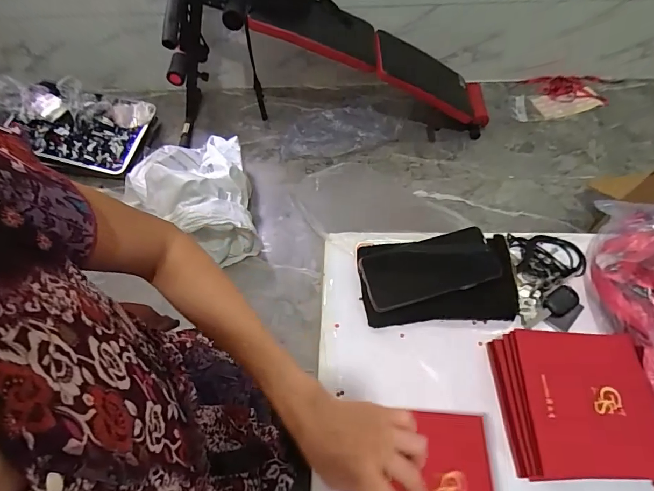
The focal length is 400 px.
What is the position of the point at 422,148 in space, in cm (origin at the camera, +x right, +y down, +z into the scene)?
(40.5, -41.0, 168.2)

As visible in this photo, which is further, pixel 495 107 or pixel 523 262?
pixel 495 107

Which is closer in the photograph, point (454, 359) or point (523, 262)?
point (454, 359)

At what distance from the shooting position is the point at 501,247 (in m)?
0.51

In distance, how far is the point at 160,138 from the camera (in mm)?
1897

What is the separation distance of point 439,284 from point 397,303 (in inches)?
2.40

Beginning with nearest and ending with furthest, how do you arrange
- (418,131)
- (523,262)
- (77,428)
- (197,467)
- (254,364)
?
(77,428) < (197,467) < (254,364) < (523,262) < (418,131)

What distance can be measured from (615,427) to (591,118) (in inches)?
68.22

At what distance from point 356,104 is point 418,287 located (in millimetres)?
1539

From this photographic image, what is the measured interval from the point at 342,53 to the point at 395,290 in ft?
4.06

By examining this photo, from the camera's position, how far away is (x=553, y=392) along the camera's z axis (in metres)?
0.40

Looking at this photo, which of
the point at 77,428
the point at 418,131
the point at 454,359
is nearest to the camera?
the point at 77,428

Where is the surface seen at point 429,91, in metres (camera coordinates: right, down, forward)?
(0.429, -0.638, 1.653)

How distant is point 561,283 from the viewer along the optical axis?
1.644 feet

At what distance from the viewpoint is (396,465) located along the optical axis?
0.36 meters

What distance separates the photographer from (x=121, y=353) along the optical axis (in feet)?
0.89

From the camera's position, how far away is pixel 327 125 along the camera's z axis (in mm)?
1802

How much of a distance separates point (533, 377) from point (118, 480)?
0.38m

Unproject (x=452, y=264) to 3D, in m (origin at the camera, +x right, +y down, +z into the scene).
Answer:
(0.162, 0.025, 0.510)

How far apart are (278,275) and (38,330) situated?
1.26 m

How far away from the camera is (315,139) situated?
1.81 m

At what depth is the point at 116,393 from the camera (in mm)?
249

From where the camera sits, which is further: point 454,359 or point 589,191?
point 589,191
